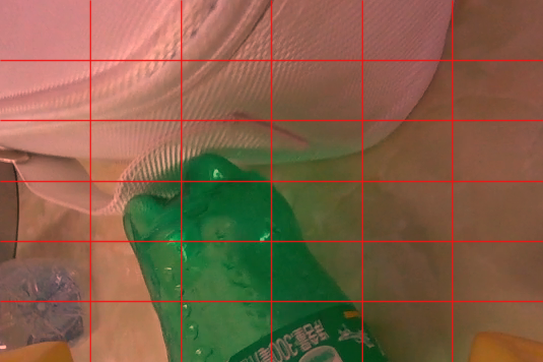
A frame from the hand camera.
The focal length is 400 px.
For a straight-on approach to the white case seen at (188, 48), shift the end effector two centimetres to the left and seven centimetres up.
